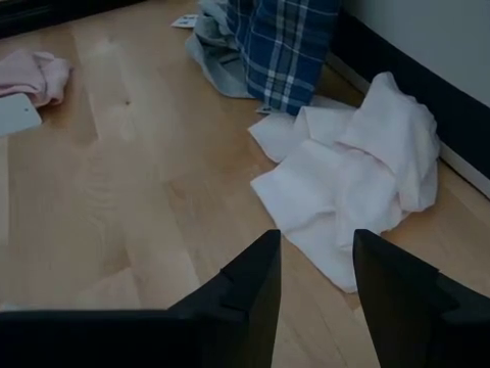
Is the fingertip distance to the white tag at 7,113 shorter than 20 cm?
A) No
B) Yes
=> A
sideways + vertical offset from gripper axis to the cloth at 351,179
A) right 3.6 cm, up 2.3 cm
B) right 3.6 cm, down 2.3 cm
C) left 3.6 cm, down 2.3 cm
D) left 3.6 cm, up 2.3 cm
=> B
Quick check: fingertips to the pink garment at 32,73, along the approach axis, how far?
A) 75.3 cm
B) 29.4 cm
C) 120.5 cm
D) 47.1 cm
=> B
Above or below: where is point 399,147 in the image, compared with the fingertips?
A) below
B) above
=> B
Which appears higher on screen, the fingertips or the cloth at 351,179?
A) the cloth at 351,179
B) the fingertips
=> A
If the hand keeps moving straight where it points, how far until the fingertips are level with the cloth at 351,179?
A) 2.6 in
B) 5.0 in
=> B
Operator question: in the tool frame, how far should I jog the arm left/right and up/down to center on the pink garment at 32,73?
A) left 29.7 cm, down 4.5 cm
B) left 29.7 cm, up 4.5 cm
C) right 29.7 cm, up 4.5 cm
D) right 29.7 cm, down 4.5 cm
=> B
